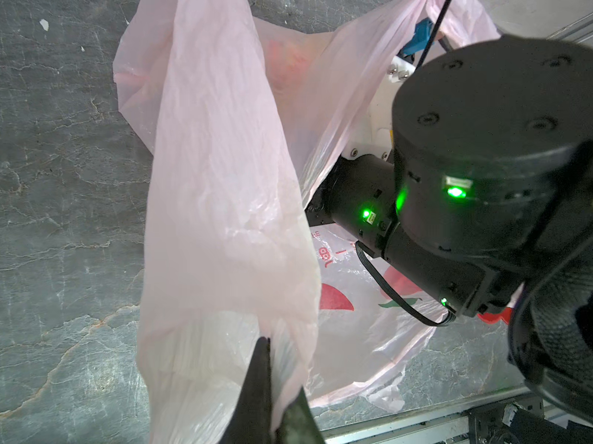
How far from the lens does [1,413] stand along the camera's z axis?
179 millimetres

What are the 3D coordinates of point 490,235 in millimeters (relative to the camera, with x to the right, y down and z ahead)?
(72, 4, 101)

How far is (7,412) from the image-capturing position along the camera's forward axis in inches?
7.11

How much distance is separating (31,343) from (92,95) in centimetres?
21.5

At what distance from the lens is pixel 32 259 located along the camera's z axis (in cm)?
19.2

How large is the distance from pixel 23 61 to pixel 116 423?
0.317 metres

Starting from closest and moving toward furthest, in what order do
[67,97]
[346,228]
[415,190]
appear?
[415,190] → [346,228] → [67,97]

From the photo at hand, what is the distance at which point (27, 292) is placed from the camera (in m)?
0.190

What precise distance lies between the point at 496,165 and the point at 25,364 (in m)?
0.325

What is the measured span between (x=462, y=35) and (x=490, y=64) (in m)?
0.110

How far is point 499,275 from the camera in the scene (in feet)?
0.410

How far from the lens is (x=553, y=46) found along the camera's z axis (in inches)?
3.36

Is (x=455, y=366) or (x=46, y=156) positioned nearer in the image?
(x=46, y=156)

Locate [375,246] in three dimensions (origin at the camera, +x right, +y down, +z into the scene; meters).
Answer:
(0.050, 0.014, 0.168)

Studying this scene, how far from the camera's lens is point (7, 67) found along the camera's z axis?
0.625 ft

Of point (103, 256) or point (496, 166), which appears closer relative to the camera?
point (496, 166)

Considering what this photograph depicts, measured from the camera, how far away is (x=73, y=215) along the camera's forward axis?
208mm

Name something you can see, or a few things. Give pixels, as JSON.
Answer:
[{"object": "plastic bag", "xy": [225, 192]}]
